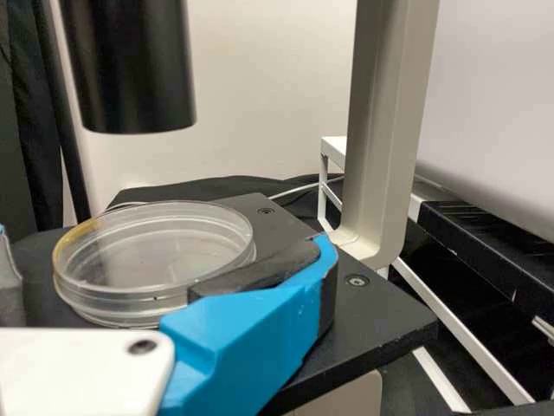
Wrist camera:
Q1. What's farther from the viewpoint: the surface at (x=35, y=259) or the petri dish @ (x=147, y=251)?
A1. the surface at (x=35, y=259)

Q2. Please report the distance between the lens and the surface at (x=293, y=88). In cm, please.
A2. 89.2 cm

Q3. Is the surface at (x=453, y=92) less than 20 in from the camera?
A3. yes

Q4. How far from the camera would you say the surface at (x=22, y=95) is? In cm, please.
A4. 73.0 cm

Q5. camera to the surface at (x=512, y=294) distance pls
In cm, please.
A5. 25.2 cm

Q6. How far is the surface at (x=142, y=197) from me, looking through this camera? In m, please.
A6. 0.855 m

